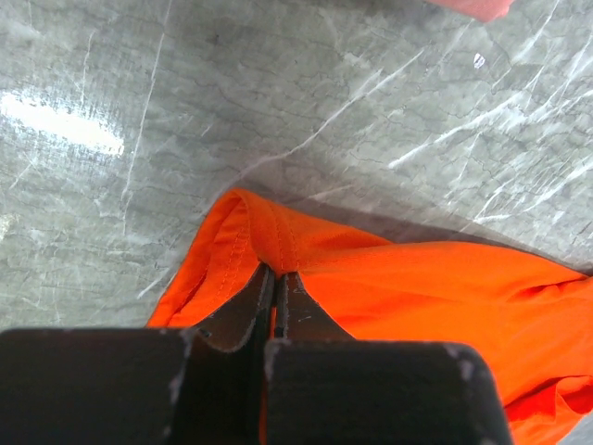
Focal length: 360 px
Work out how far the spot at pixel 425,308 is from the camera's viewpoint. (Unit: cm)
Approximately 26.0 cm.
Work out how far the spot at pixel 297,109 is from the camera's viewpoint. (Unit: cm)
Approximately 16.4 cm.
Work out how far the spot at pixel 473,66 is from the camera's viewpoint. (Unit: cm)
Approximately 17.9 cm.
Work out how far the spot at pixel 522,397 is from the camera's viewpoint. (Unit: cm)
Approximately 40.4 cm.
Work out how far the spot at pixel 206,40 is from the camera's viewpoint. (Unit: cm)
Approximately 14.0 cm.
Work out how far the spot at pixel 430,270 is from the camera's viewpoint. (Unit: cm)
Approximately 23.0 cm.
